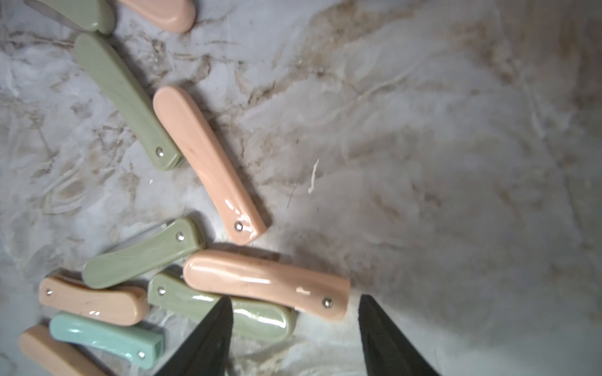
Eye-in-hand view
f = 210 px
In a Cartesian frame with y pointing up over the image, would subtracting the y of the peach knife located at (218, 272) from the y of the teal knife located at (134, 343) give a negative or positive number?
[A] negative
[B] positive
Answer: [A]
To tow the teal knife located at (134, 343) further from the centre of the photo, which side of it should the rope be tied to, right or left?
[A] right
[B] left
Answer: [B]
